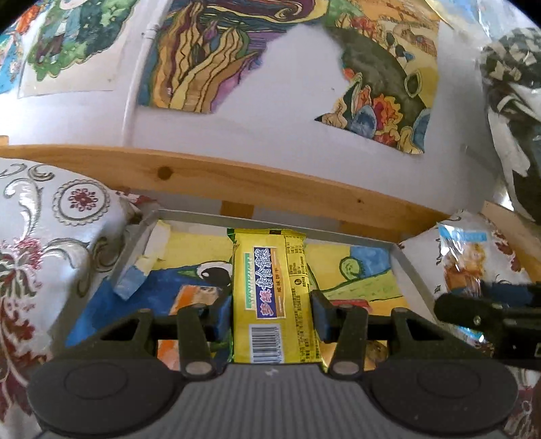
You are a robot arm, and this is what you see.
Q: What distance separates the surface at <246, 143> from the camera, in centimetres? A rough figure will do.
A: 38 centimetres
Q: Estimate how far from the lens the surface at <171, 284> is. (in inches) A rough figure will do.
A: 10 inches
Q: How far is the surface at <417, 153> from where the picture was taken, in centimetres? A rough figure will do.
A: 43 centimetres
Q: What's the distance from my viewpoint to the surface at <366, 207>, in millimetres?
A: 373 millimetres
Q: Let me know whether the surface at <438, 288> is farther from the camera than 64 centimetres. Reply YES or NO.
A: NO
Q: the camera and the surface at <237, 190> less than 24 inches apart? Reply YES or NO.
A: YES
